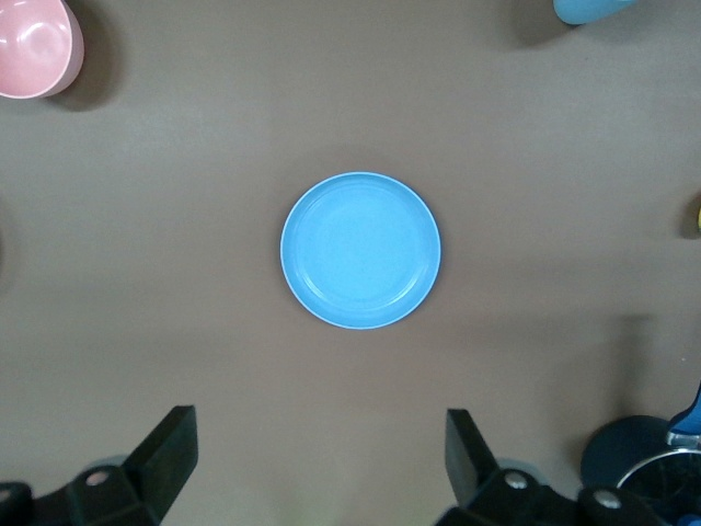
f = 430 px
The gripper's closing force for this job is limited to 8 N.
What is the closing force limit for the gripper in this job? The closing force limit is 8 N.
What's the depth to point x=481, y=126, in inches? Approximately 20.0 inches
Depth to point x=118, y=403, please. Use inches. Approximately 23.8 inches
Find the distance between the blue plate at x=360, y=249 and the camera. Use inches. Approximately 21.3 inches
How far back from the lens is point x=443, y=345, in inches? Approximately 22.4 inches
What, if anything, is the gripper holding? Nothing.
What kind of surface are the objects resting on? A plain, smooth greyish-beige surface.
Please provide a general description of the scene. A round blue plate lies near the centre of a plain greyish surface, with the dark, open fingers of a gripper at the bottom edge. A pink bowl-like object is partly visible at the upper left, and part of a blue object appears at the top right. At the lower right there is a dark, rimmed container with a blue-handled item at it.
